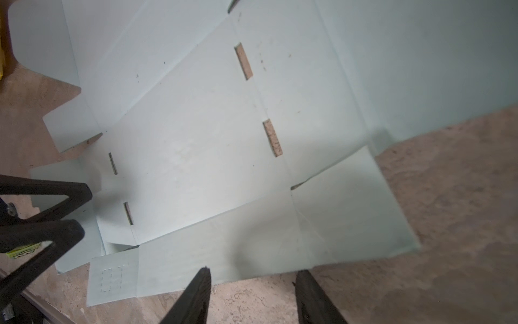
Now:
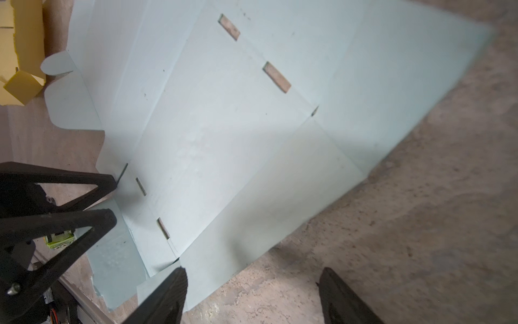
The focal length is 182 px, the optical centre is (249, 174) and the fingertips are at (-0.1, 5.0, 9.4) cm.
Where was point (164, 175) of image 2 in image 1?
[141, 166]
